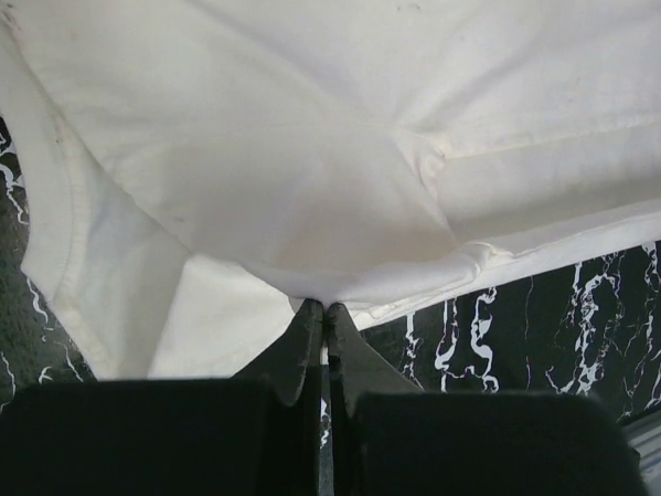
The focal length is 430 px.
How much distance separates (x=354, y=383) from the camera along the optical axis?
0.08 metres

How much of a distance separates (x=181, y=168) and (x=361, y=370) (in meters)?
0.21

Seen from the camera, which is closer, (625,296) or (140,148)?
(140,148)

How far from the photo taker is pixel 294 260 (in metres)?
0.28

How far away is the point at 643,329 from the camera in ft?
1.58

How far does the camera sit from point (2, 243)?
23.5cm

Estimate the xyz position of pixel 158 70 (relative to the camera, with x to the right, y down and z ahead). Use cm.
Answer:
(-9.5, -9.9, 23.9)

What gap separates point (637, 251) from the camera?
0.44 meters

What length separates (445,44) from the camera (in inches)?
11.69

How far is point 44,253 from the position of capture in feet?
0.78

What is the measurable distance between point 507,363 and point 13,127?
1.393ft

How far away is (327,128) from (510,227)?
0.18m

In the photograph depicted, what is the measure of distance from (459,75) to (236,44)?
0.16 m

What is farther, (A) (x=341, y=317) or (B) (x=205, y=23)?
(B) (x=205, y=23)

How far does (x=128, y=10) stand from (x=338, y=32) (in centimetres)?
11.9

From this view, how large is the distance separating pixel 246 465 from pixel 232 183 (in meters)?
0.24

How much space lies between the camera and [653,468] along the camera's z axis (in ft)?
1.93

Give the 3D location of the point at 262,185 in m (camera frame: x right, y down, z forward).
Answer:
(-0.043, -0.039, 0.272)

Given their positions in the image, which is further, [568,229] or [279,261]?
[568,229]

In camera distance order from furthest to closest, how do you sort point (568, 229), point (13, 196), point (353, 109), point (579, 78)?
point (568, 229), point (579, 78), point (353, 109), point (13, 196)

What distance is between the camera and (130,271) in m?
0.26

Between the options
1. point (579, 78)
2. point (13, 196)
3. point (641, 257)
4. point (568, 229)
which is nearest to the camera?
point (13, 196)

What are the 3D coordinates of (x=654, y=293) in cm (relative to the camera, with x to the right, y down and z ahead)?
(36.2, 5.0, 47.2)
